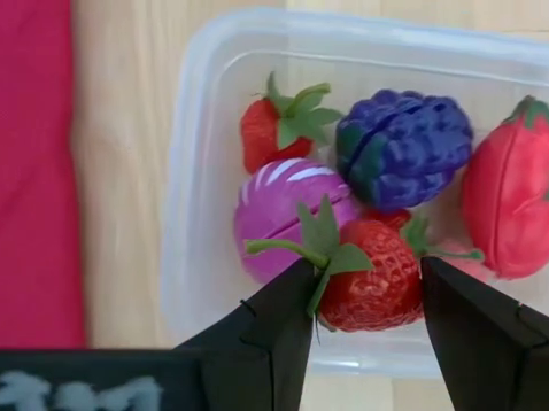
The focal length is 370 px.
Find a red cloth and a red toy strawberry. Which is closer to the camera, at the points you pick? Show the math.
Red cloth: pixel (22, 285), depth ≈ 16.6 cm
Red toy strawberry: pixel (281, 121), depth ≈ 14.5 cm
Depths: 14.5 < 16.6
Closer to the camera: red toy strawberry
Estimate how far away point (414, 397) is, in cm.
18.2
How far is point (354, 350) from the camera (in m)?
0.18
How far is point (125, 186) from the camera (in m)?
0.17
